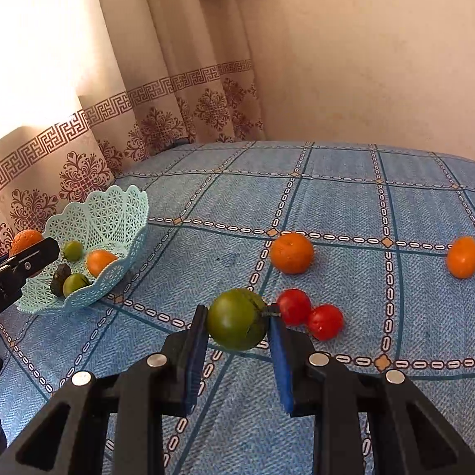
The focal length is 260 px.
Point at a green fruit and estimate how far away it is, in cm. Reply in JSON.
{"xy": [238, 322], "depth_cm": 10.7}
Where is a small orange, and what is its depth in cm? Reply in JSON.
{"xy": [100, 261], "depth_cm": 24.8}
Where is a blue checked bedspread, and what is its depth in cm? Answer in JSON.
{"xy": [364, 188], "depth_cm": 30.6}
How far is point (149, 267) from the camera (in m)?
0.276
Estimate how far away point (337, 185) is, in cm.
32.5
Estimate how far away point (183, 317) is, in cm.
22.2
